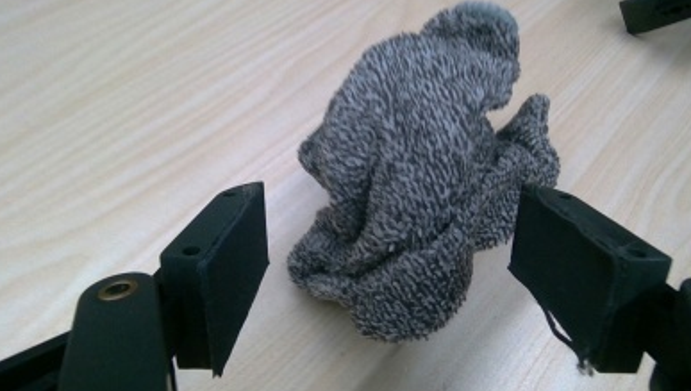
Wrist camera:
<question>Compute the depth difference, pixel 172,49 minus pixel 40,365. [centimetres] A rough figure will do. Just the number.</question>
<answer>18</answer>
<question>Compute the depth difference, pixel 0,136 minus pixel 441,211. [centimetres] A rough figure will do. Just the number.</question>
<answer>9</answer>
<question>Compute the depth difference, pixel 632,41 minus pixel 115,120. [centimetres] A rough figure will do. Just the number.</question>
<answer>4</answer>
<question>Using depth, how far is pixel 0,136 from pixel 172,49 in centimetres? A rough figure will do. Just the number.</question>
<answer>10</answer>
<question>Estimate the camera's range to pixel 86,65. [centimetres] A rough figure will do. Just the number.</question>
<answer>23</answer>
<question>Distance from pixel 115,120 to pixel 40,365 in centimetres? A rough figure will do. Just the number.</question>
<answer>18</answer>
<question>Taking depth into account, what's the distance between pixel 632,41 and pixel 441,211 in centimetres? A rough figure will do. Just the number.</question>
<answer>24</answer>
